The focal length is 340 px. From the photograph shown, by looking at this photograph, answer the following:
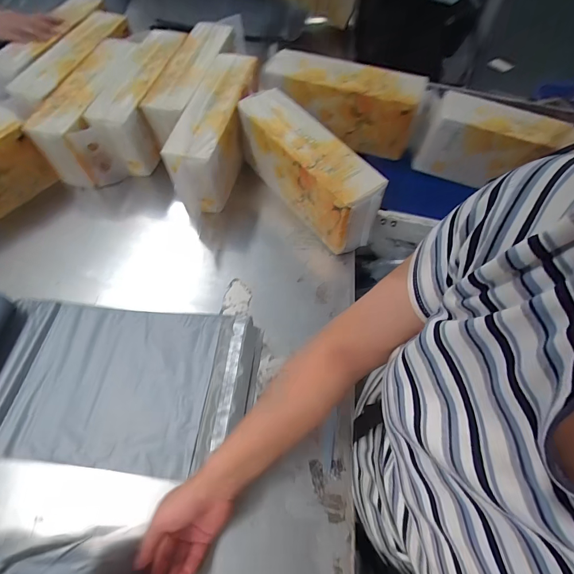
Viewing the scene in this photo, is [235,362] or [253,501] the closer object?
[253,501]

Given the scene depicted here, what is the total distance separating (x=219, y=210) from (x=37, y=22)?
536 millimetres

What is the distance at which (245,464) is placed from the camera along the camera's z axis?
1.241ft

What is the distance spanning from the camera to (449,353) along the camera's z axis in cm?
23.1

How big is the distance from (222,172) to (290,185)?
126mm

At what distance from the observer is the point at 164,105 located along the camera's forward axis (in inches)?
24.57

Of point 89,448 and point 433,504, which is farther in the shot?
point 89,448

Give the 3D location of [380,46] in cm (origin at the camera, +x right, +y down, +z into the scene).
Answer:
(21.8, -56.0, 79.6)

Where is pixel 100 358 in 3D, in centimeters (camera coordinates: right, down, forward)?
(-29.0, 11.1, 53.3)

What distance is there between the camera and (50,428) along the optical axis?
477 mm

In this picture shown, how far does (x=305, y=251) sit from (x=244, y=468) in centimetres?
36.8

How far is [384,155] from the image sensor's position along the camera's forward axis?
0.707 metres

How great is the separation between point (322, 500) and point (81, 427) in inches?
13.61

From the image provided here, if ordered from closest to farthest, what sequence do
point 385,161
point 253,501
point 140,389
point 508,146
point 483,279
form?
1. point 483,279
2. point 253,501
3. point 140,389
4. point 508,146
5. point 385,161

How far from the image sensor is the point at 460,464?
0.212 metres

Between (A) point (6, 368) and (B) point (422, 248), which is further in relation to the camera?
(A) point (6, 368)

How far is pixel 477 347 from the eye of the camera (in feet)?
0.703

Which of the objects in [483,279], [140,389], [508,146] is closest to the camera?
[483,279]

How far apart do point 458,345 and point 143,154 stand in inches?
26.52

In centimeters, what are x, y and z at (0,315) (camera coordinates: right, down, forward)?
(-43.5, 4.4, 52.0)

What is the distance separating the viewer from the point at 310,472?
1.486ft

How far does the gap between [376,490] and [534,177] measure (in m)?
0.352

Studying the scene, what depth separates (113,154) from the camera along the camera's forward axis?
0.645m
